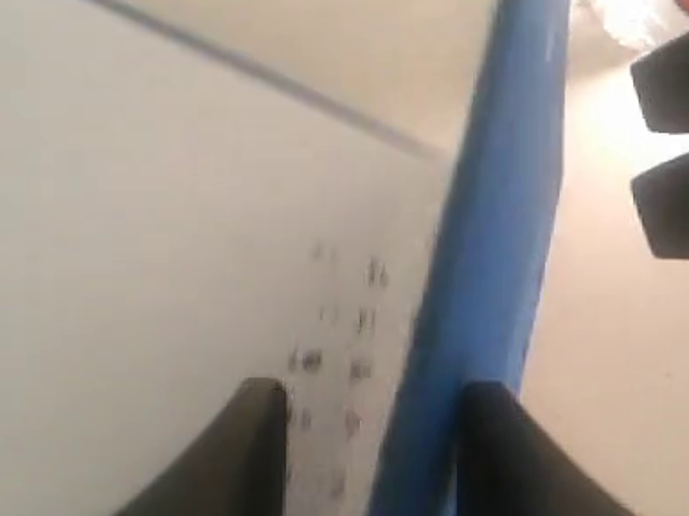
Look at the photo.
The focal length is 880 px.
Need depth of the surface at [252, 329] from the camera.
Approximately 255 mm.
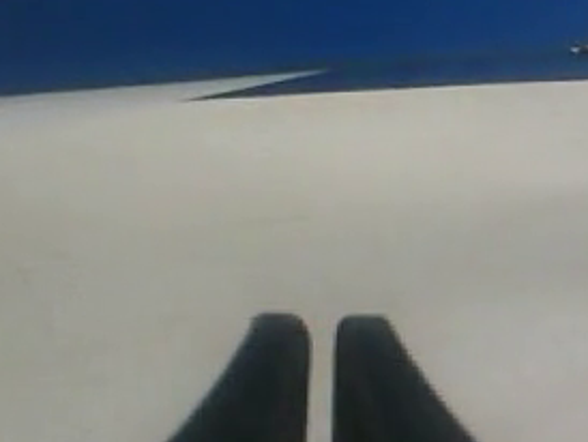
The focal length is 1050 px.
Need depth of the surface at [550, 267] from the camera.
Approximately 484 mm.
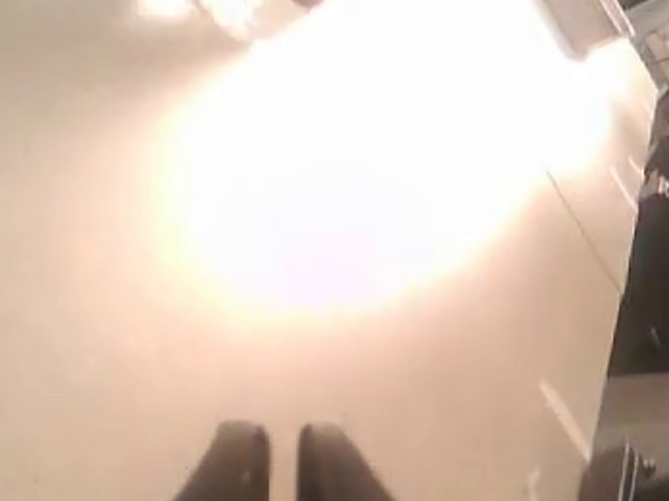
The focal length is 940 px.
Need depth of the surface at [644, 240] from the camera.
Approximately 1169 mm.
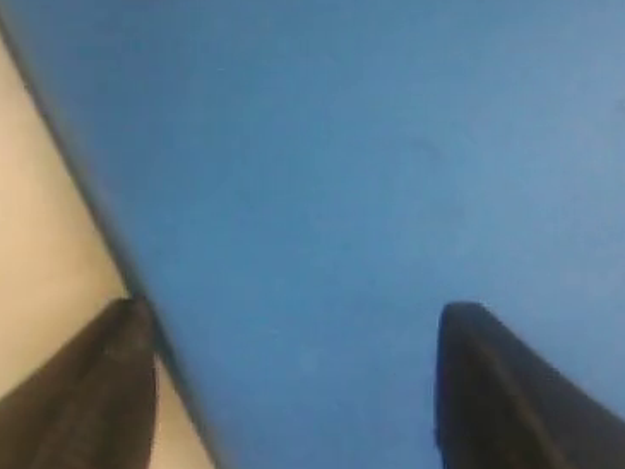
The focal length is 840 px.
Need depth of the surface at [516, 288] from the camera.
Approximately 167 mm.
